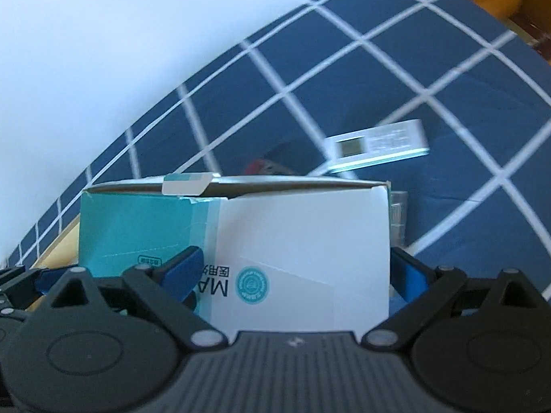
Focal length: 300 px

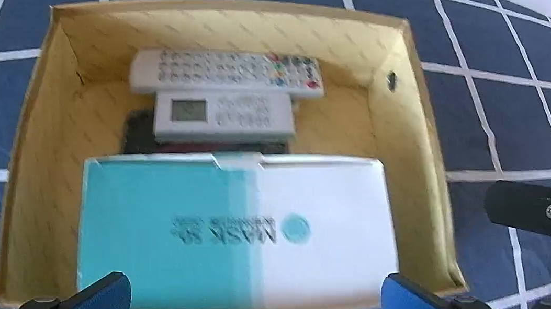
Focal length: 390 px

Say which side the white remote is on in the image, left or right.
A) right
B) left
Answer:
B
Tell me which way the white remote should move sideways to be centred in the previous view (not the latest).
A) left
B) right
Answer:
A
